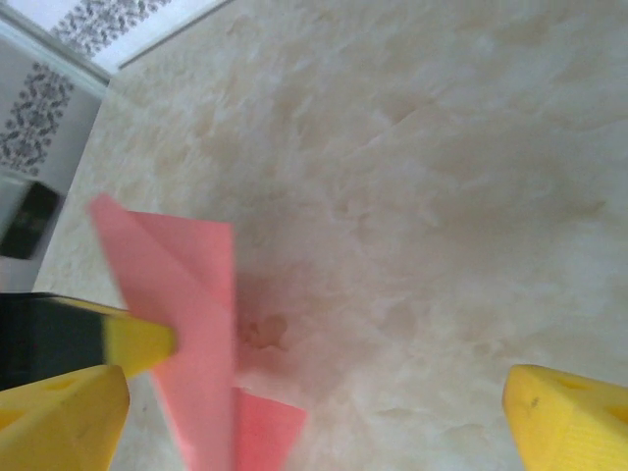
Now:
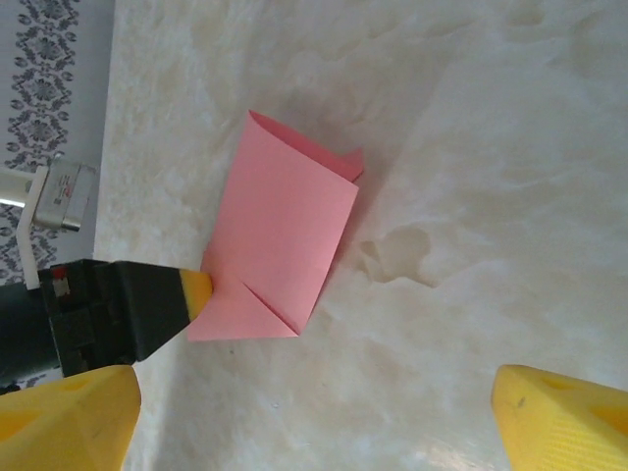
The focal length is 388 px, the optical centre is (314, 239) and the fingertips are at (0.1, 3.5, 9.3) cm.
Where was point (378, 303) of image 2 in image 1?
[254, 363]
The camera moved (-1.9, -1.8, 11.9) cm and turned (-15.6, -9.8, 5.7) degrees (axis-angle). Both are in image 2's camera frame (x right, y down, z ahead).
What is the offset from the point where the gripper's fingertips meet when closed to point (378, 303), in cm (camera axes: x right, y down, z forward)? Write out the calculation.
In image 1: (254, 363)
Lens distortion: small
With the camera's turn undone = (254, 363) rotated by (15.6, 9.8, -5.7) degrees = (329, 254)
Disparity in x = 329 - 378 = -49 px
Pixels from centre = 329 - 314 = 15 px
Depth = (focal length * move right - pixels from centre * move ahead) / disparity = (388 * (-1.9) - 15 * 11.9) / (-49) = (-737.2 - 178.5) / (-49) = -915.7 / (-49) = 18.7 cm
Right of the camera = (x - centre x) * depth / focal length = (378 - 314) * 18.7 / 388 = 3.1 cm
Down from the camera = (y - centre y) * depth / focal length = (303 - 239) * 18.7 / 388 = 3.1 cm
From the fingertips = (right, down, depth) - fingertips = (3.1, 3.1, 18.7) - (0.1, 3.5, 9.3) = (3.0, -0.4, 9.4) cm
If I closed now, would that point be between the fingertips? no
